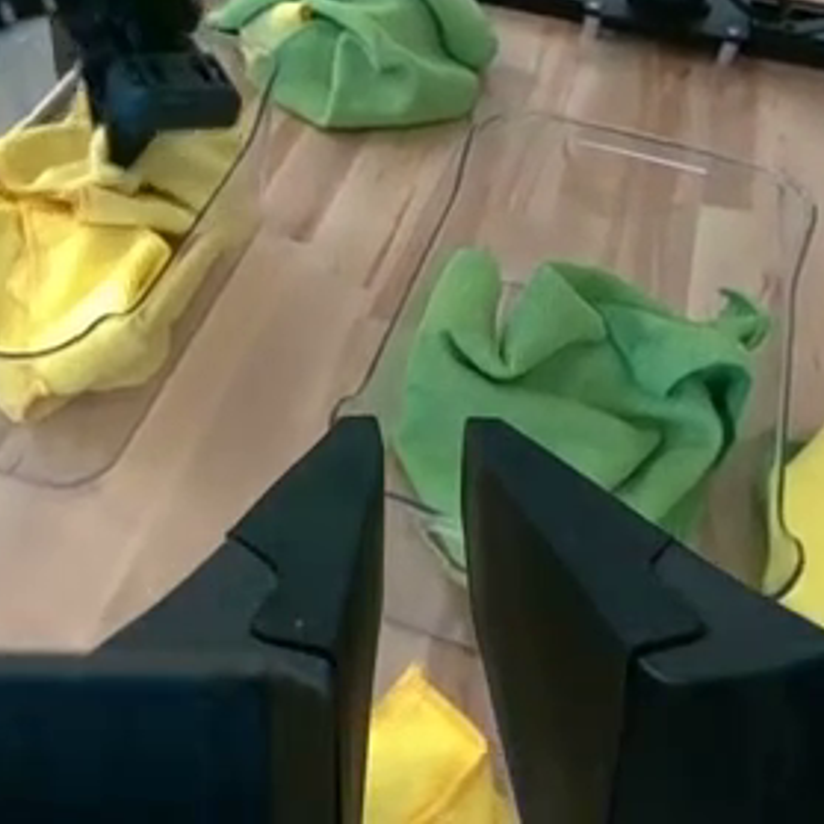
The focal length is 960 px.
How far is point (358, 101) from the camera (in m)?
0.643
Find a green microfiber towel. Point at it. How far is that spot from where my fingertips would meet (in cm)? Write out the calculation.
Where the fingertips would meet: at (432, 469), depth: about 11.0 cm
Green microfiber towel: at (615, 379), depth: about 43.7 cm
Forward = object depth - fingertip depth = 43.7 - 11.0 = 32.7 cm
Right of the fingertips: about 11.4 cm
Down from the fingertips: about 1.6 cm
Distance = sqrt(forward^2 + right^2 + down^2) = sqrt(32.7^2 + 11.4^2 + 1.6^2) = 34.7 cm
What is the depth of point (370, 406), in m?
0.488
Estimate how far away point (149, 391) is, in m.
0.488
